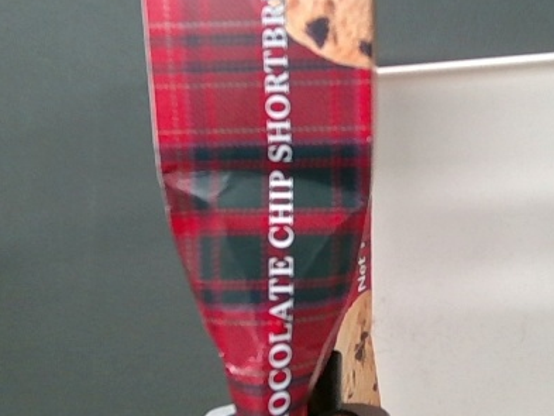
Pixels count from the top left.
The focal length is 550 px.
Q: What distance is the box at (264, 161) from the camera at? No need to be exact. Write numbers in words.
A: nine centimetres
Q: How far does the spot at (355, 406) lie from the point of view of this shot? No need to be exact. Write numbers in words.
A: thirteen centimetres
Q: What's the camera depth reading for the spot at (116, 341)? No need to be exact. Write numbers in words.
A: thirty-two centimetres
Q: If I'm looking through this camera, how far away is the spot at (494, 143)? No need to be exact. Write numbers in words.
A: twenty-seven centimetres
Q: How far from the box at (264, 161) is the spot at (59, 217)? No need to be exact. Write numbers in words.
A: twenty-five centimetres
